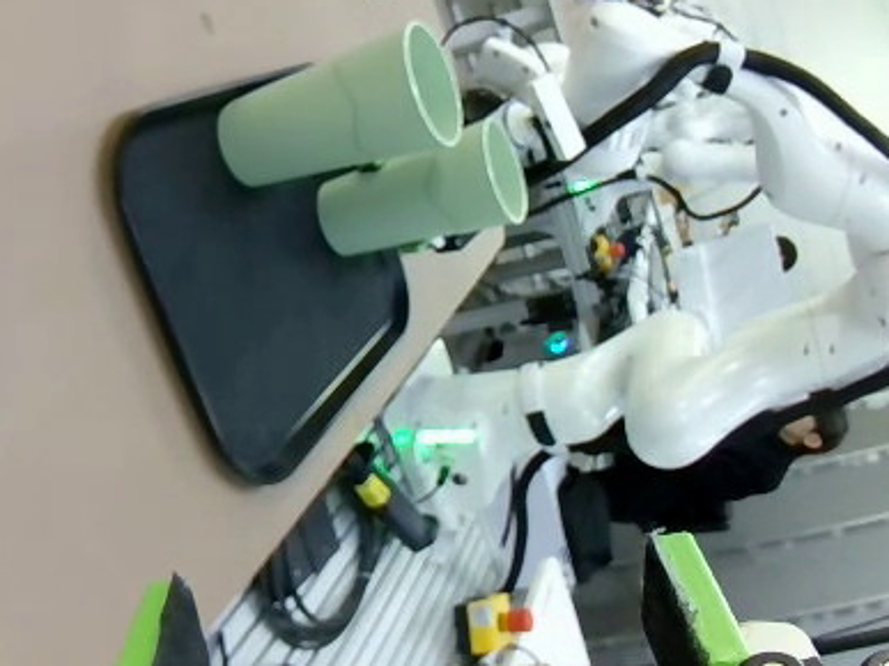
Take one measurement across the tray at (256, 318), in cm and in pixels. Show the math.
Real size: about 25.6 cm
Opposite edges: (196, 100), (332, 414)
Apparent size = sqrt((332 - 196)^2 + (414 - 100)^2) = 342 px
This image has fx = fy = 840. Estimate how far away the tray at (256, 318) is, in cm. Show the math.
Depth = focal length * real size / apparent size = 840 * 25.6 / 342 = 62.9 cm
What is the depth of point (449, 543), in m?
1.141
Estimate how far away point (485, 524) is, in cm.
126.4
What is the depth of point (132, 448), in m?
0.452
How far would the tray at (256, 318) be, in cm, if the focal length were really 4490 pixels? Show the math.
Depth = focal length * real size / apparent size = 4490 * 25.6 / 342 = 336.1 cm
